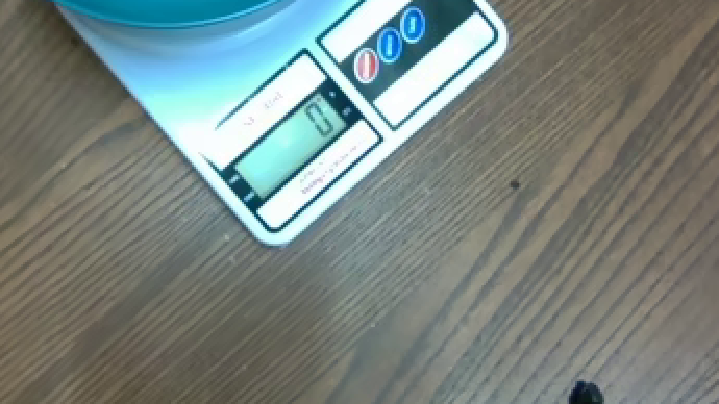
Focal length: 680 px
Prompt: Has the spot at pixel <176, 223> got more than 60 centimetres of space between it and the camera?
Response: No

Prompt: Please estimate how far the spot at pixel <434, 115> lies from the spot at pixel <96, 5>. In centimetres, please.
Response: 16.5 centimetres

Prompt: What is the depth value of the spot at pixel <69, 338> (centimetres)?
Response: 30.9 centimetres

